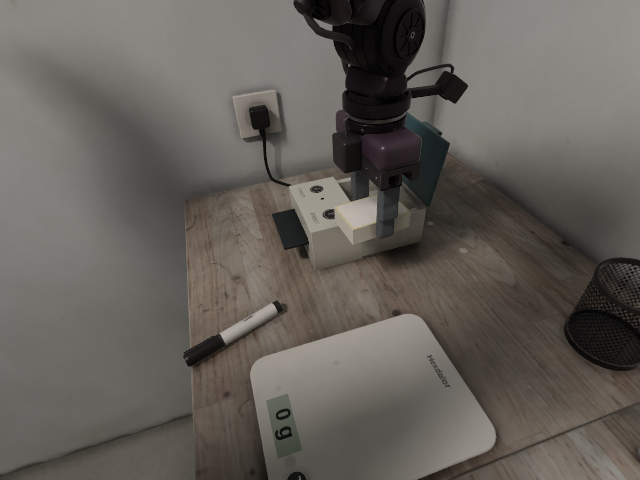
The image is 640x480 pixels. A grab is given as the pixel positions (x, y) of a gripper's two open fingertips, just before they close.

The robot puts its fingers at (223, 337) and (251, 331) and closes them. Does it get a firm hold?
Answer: No

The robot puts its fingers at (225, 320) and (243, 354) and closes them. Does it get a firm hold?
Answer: Yes

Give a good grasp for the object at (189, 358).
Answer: [[227, 320], [248, 349]]

